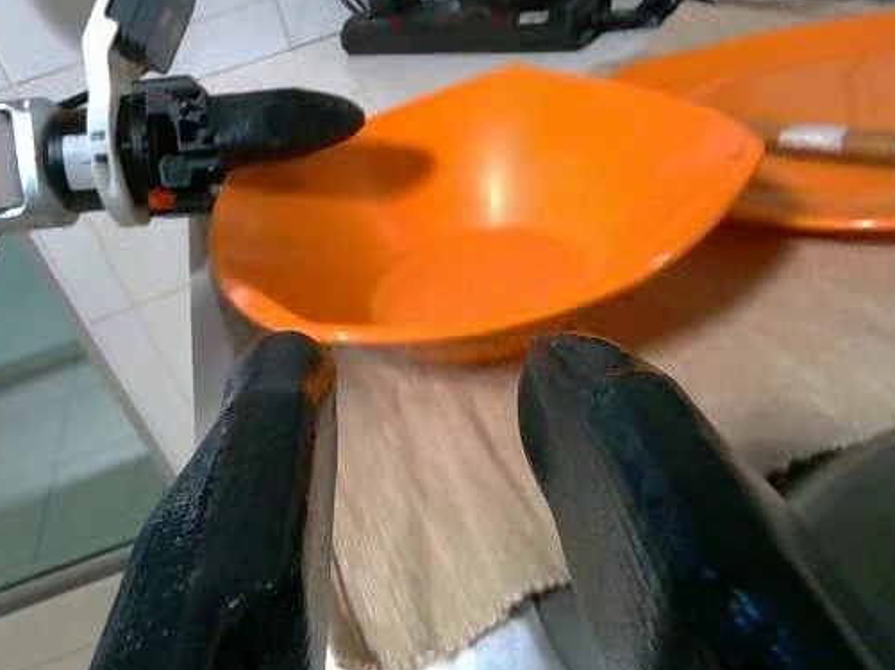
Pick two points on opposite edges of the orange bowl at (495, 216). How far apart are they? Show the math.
Real size ≈ 17.5 cm
Edge pixels: (246, 314), (733, 123)
Size in the image = √((733 − 246)² + (314 − 123)²) = 523 px
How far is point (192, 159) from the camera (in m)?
0.303
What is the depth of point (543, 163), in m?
0.319
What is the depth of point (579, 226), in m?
0.300
